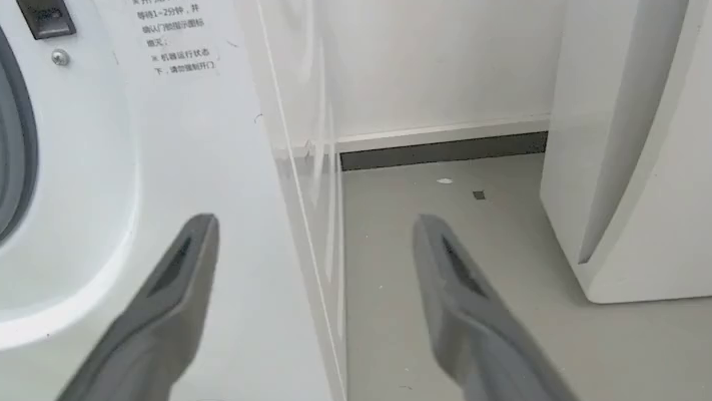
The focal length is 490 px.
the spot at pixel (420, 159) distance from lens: 892 mm
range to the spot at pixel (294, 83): 375 mm
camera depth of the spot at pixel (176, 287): 85 mm
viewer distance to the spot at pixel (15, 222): 318 mm
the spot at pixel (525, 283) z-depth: 677 mm
